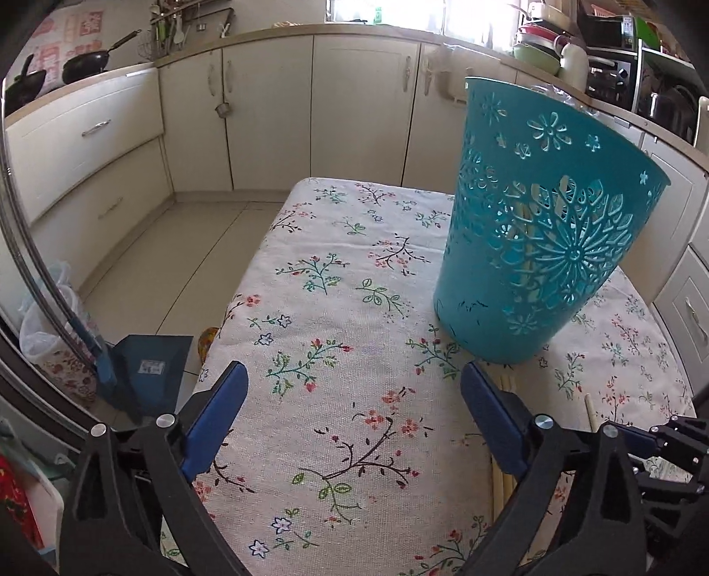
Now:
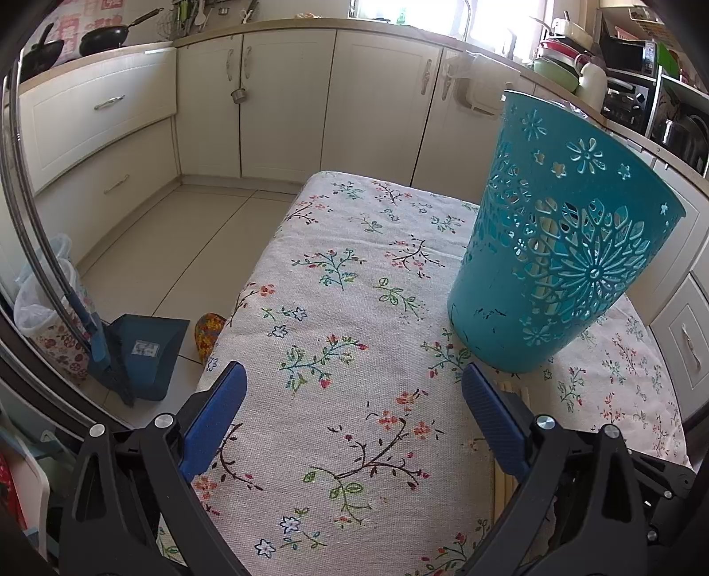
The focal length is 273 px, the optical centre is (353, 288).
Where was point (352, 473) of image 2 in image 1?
[340, 474]
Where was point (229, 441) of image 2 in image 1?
[222, 447]
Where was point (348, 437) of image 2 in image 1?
[335, 438]
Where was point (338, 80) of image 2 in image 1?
[320, 85]
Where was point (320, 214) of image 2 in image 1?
[303, 222]
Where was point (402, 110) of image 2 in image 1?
[386, 110]
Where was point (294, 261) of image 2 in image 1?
[278, 270]
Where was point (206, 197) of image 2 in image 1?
[200, 213]
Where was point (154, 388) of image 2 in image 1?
[162, 406]
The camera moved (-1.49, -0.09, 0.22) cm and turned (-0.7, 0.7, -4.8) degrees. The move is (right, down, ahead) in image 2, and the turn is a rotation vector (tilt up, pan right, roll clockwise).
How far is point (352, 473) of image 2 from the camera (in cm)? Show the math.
Same point in image 1: (340, 474)
Lens distortion: too large to triangulate
Depth ≈ 11.0 cm
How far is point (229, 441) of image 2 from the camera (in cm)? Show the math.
Same point in image 1: (222, 447)
Lens distortion: too large to triangulate
Depth ≈ 10.9 cm
